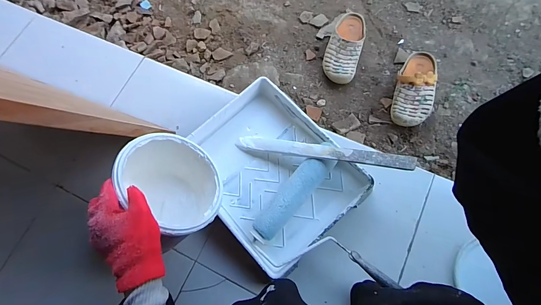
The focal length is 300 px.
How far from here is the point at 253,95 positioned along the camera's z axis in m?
0.706

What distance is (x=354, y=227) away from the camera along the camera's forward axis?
667 millimetres

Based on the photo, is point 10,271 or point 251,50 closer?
point 10,271

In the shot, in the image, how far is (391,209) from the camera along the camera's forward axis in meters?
0.653

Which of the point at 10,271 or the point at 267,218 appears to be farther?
the point at 10,271

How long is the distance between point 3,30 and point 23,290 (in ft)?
2.483

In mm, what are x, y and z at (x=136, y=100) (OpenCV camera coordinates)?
(-361, -139, 800)

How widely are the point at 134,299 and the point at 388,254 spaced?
499 mm

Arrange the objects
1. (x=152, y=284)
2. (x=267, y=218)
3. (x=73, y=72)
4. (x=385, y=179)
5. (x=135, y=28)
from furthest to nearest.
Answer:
1. (x=135, y=28)
2. (x=73, y=72)
3. (x=385, y=179)
4. (x=267, y=218)
5. (x=152, y=284)

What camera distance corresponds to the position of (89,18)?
1053 millimetres

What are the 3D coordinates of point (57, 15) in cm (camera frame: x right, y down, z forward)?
(-75.1, -48.4, 104.9)

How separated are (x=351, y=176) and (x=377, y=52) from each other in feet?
1.587

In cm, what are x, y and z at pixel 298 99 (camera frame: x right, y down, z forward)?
(8.2, -15.7, 88.0)

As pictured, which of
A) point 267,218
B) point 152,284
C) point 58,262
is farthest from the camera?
point 58,262

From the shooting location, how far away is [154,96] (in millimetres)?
800

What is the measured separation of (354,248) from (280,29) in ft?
2.305

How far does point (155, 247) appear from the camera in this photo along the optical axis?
411 mm

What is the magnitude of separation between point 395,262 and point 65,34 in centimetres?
107.4

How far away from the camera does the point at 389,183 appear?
66.3 centimetres

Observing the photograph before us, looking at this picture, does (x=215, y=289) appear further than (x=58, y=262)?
No

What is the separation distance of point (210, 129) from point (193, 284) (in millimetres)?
338

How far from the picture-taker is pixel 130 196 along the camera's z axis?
43.0 cm

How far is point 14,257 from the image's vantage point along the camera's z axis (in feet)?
2.319
